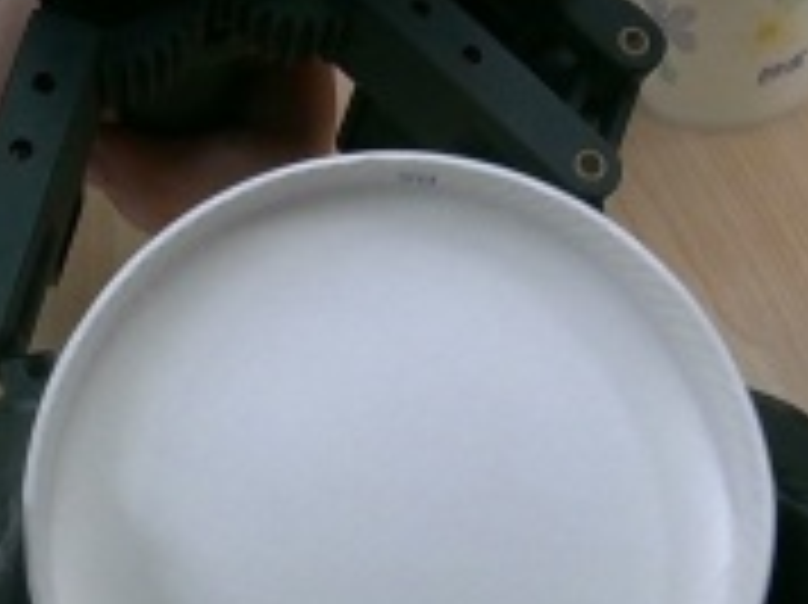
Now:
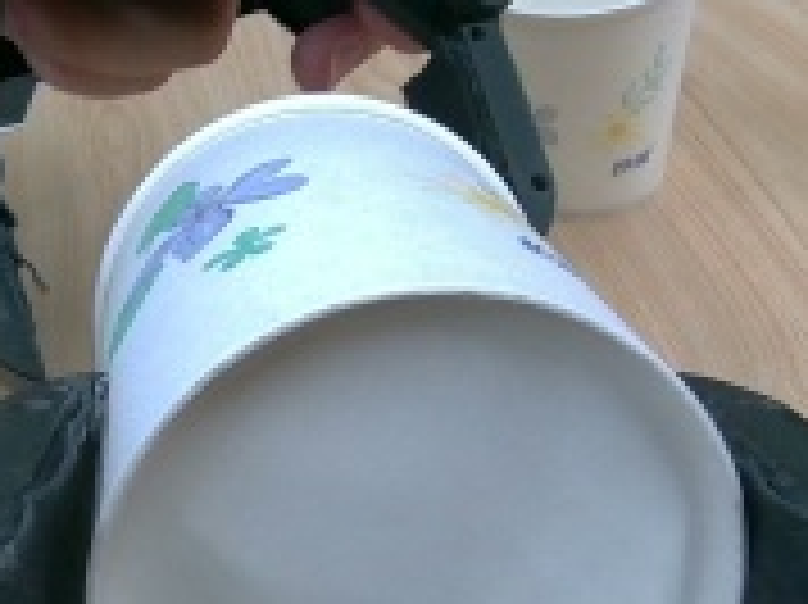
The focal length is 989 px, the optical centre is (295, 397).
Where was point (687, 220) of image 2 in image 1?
out of view
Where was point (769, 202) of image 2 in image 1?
out of view
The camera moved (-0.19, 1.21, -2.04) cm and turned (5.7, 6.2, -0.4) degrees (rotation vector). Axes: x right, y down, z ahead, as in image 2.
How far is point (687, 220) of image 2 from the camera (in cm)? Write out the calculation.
Same point in image 1: out of view, so can't triangulate
Depth ≈ 32.8 cm
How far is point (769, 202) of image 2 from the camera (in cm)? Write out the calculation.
Same point in image 1: out of view, so can't triangulate
Depth ≈ 32.5 cm
